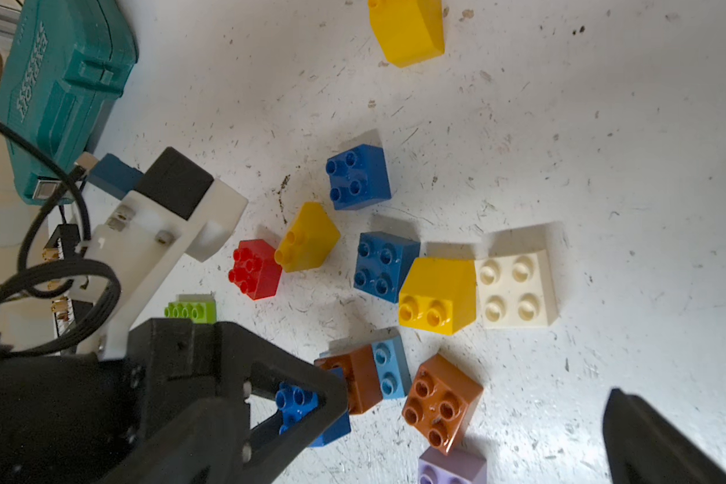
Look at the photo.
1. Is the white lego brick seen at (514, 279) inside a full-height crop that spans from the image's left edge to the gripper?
no
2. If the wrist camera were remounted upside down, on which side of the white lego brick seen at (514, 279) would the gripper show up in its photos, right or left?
right
